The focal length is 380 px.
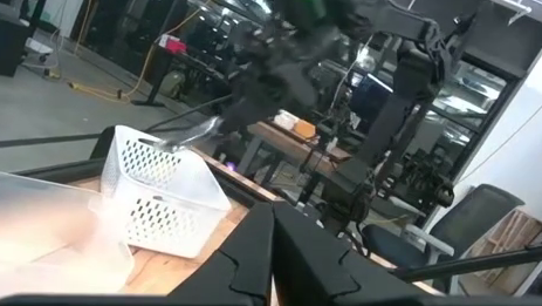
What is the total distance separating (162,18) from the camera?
4.66 meters

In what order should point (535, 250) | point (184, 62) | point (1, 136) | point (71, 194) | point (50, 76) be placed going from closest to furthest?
point (71, 194) < point (535, 250) < point (1, 136) < point (50, 76) < point (184, 62)

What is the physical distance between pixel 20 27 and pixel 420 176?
3.62m

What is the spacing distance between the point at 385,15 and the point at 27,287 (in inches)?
22.09

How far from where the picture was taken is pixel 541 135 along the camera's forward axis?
14.410 feet

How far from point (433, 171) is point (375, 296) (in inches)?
92.40

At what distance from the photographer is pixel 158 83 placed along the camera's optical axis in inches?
189.19

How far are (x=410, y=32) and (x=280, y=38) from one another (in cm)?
26.3

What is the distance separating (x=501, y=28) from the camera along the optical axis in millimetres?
4424

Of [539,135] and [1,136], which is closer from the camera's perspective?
[1,136]

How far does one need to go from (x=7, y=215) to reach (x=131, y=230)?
13.2cm

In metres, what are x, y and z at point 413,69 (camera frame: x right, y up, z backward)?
(0.254, 0.149, -0.700)

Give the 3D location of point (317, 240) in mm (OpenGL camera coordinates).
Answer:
(9, -18, -79)

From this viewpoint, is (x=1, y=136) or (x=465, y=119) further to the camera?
(x=465, y=119)

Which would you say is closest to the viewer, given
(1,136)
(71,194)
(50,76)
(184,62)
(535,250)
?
(71,194)

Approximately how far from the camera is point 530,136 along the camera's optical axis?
14.491 ft

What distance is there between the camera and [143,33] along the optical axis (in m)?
4.73

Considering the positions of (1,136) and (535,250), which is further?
(1,136)

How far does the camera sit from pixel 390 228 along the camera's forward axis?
2696 mm

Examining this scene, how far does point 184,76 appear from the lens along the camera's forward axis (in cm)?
475.8

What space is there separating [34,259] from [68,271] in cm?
10.7

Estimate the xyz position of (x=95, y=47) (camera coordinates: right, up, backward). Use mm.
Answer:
(-2323, 1395, -4822)

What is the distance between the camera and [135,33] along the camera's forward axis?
4735mm
